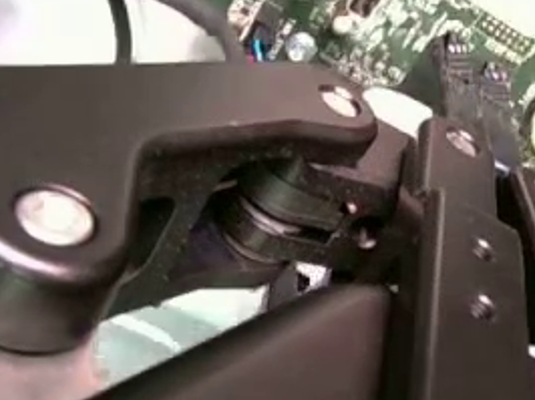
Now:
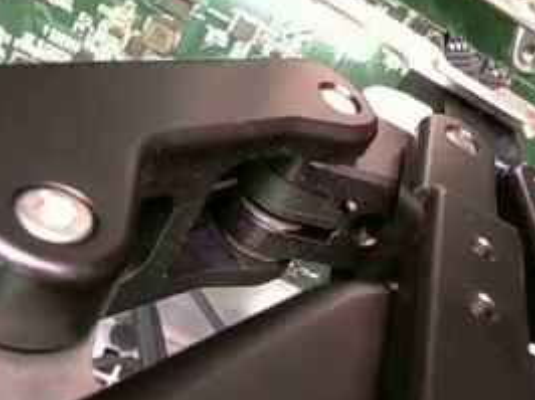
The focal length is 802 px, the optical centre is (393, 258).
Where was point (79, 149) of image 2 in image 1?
on the gripper
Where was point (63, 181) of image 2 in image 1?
on the gripper
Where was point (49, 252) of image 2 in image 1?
on the gripper
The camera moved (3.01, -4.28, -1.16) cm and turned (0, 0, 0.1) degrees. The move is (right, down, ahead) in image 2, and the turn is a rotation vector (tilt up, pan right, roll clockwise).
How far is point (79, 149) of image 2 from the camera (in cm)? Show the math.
Match in image 1: it moves with the camera, so can't triangulate
Depth by eye ≈ 8.2 cm
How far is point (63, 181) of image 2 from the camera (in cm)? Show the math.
Match in image 1: it moves with the camera, so can't triangulate
Depth by eye ≈ 7.7 cm
